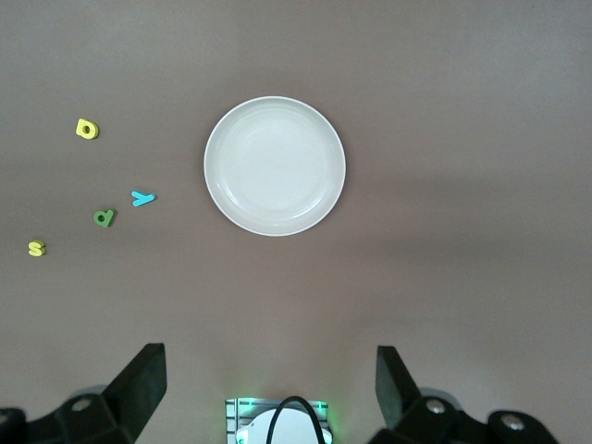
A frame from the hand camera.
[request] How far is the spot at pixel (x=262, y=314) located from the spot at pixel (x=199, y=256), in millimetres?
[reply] approximately 147 mm
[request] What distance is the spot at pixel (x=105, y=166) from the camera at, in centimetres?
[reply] approximately 52.4 cm
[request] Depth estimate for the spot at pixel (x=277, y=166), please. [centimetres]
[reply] approximately 51.9 cm
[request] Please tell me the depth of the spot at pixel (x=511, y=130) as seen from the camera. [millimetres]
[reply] approximately 504 mm
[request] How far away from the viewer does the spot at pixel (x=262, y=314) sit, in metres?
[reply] approximately 0.614 m
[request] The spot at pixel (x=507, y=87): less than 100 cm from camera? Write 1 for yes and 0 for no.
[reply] 1
